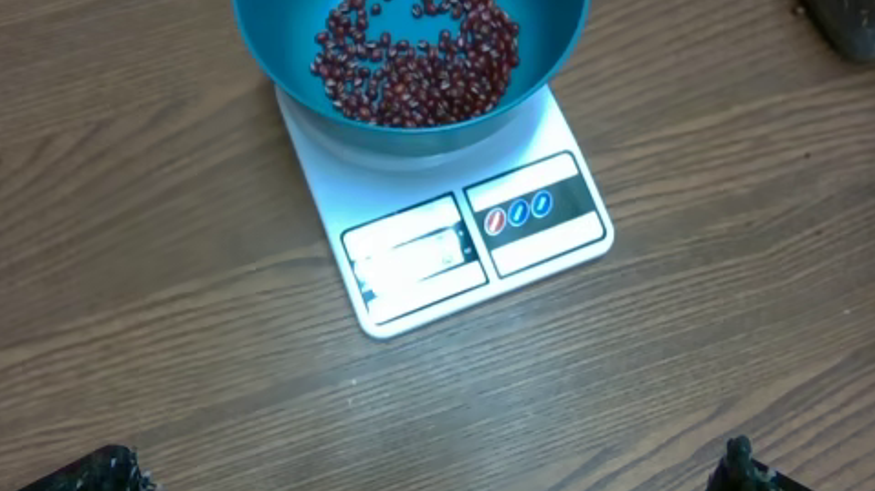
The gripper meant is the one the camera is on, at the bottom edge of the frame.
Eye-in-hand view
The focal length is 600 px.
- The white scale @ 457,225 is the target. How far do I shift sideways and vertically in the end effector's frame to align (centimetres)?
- right by 1.3 centimetres, then down by 5.0 centimetres
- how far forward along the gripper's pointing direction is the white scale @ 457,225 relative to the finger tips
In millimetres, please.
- 237 millimetres
